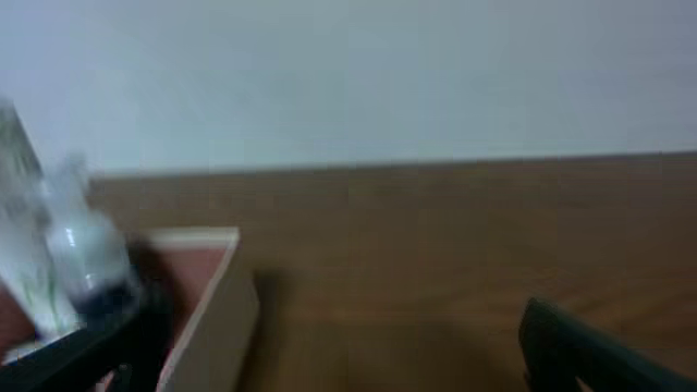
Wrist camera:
Seen from the camera, the bottle at (88, 256) lies at a depth of 244mm.
The surface at (102, 81) and the surface at (371, 212) differ in depth, and the closer of them is the surface at (371, 212).
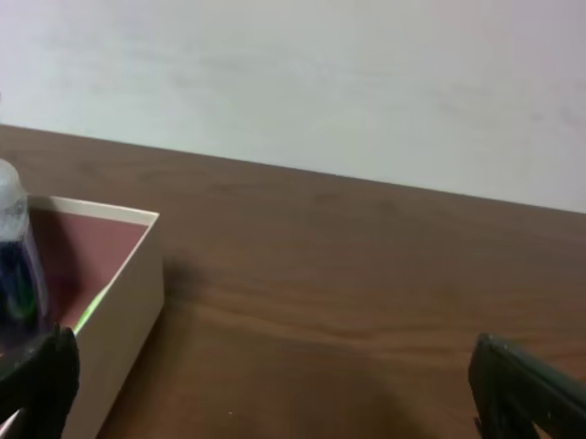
Seen from the camera, the surface at (220, 60) lies at a depth of 541mm.
The surface at (97, 51) and the surface at (551, 356) differ in depth, and the closer of them is the surface at (551, 356).
